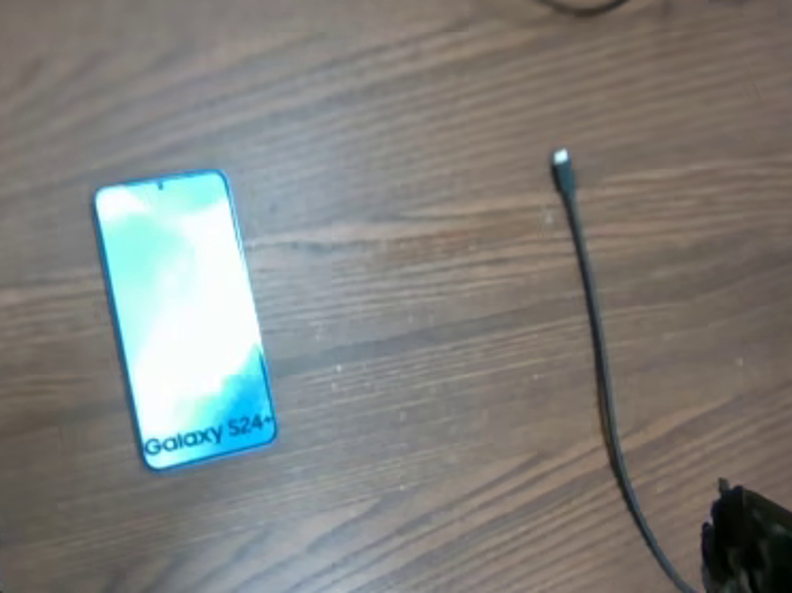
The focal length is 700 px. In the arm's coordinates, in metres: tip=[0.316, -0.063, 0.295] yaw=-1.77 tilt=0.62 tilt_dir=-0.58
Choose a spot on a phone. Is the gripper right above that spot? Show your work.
Phone: pixel (191, 352)
Going straight down, the gripper lands at: (193, 403)
Offset right in the picture ~ -0.003 m
Offset up in the picture ~ 0.028 m
Picture right, in the arm's axes = (cos(yaw), sin(yaw)) = (cos(-1.77), sin(-1.77)) = (-0.198, -0.980)
Picture up, in the arm's axes = (-sin(yaw), cos(yaw)) = (0.980, -0.198)
Move = offset right * picture right + offset up * picture up = -0.003 * (-0.198, -0.980) + 0.028 * (0.980, -0.198) = (0.028, -0.003) m
New position = tip + move = (0.316, -0.063) + (0.028, -0.003) = (0.344, -0.066) m
Distance to move = sqrt(0.028**2 + (-0.003)**2) = 0.028 m
Lined up (within 0.02 m)? 0.028 >= 0.02, so no
